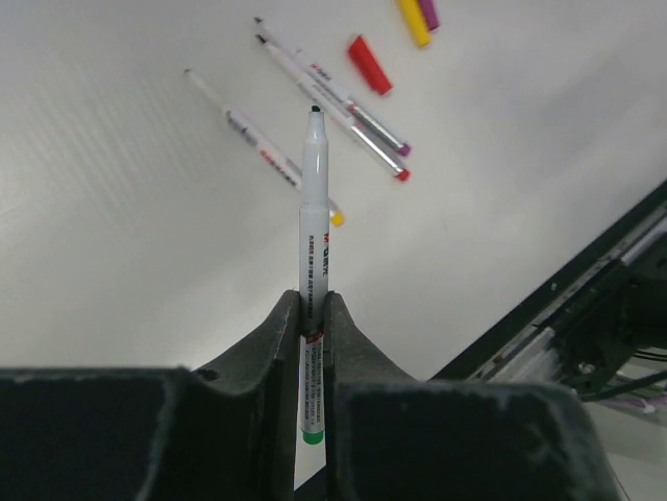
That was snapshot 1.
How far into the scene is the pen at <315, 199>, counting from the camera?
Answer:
The pen at <315, 199> has a depth from the camera of 13.1 cm.
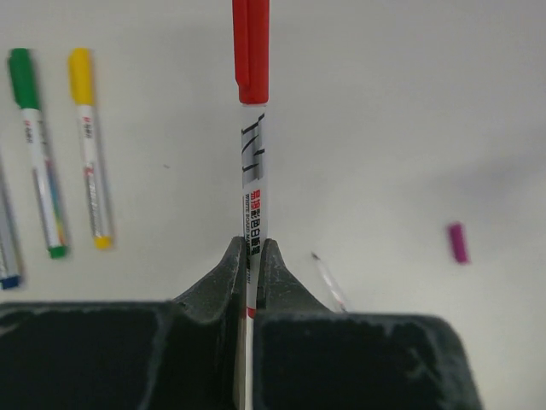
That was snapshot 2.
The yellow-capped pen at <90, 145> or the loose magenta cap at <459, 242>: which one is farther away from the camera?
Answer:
Checking the yellow-capped pen at <90, 145> against the loose magenta cap at <459, 242>, the farther from the camera turns out to be the loose magenta cap.
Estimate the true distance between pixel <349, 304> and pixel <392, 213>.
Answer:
A straight line from pixel <349, 304> to pixel <392, 213> would be 9.8 cm long.
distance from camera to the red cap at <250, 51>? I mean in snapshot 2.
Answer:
In camera coordinates, the red cap at <250, 51> has a depth of 10.7 cm.
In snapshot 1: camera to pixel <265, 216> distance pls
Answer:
The range from the camera to pixel <265, 216> is 25.8 cm.
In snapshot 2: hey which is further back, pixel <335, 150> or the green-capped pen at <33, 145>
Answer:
Ranking pixel <335, 150> and the green-capped pen at <33, 145> by depth, the farther comes out as pixel <335, 150>.
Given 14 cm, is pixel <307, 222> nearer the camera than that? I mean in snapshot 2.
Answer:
No.
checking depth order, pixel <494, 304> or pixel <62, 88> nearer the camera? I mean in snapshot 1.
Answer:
Weighing pixel <494, 304> against pixel <62, 88> for camera distance, the nearer is pixel <62, 88>.
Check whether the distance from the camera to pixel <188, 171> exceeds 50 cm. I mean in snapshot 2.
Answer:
No.
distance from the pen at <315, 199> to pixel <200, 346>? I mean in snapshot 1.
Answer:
The real-world distance between the pen at <315, 199> and pixel <200, 346> is approximately 15.2 cm.
